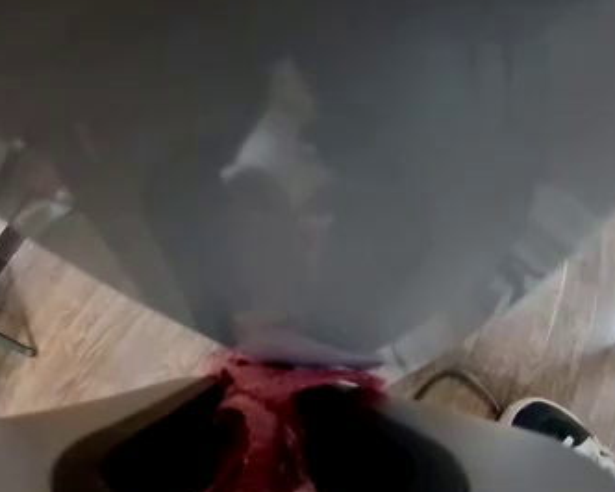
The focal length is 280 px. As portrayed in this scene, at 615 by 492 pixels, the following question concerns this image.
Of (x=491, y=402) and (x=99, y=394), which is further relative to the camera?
(x=99, y=394)

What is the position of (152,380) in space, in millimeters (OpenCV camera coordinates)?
(-259, 235, 406)

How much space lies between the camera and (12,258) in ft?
2.25

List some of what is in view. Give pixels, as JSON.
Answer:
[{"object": "cloth", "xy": [238, 481]}]

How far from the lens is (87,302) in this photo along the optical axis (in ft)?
1.70

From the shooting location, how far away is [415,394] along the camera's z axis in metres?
0.35

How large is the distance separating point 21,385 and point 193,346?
524 millimetres

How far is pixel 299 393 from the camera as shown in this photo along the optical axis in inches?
3.48

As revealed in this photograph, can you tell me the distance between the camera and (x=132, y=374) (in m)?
0.42

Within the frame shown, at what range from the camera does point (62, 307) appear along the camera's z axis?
0.52m

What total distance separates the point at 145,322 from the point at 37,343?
0.36 m

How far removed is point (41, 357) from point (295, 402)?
754 millimetres

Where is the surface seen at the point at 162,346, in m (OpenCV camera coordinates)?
(-0.254, 0.183, 0.438)

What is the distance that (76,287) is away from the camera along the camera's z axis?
54.8 centimetres

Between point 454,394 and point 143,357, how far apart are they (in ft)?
1.66

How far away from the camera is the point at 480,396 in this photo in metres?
0.34
